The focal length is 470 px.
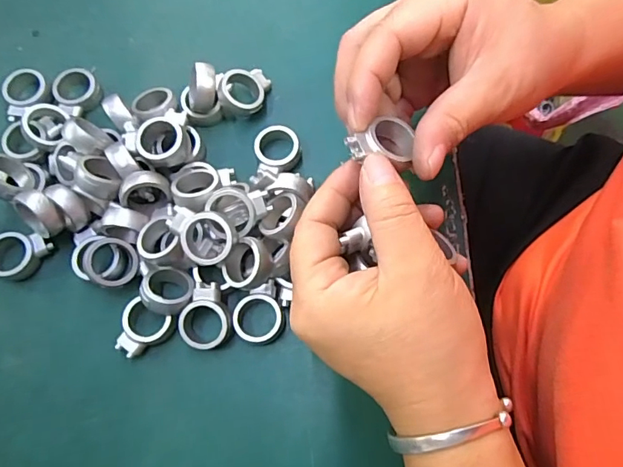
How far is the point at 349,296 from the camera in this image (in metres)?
0.18

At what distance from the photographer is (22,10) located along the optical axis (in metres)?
0.33

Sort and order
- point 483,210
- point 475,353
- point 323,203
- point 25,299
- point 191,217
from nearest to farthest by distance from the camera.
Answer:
point 475,353
point 323,203
point 191,217
point 25,299
point 483,210

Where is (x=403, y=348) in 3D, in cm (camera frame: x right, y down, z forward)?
(3.3, 4.2, 16.6)

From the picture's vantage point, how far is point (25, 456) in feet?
0.77

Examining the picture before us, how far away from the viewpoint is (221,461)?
230mm

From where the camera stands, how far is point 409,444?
17.3 cm

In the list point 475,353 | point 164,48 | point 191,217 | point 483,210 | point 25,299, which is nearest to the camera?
point 475,353

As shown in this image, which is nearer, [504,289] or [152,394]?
[152,394]

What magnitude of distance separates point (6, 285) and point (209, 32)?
195mm

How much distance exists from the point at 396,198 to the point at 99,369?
0.18m

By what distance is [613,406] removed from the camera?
158mm

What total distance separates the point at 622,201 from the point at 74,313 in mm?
282

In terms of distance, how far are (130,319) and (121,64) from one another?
0.543ft

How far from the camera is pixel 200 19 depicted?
32.1cm

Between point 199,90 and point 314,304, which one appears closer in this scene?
point 314,304

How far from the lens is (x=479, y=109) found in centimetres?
20.4

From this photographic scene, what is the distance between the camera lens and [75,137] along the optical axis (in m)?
0.26

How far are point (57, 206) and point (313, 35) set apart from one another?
0.19 meters

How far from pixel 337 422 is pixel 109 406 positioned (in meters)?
0.12

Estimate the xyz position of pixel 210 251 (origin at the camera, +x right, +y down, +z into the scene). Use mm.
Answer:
(-52, 10, 246)

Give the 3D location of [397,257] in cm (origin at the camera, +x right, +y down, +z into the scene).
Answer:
(3.2, 0.9, 17.5)

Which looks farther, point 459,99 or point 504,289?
point 504,289
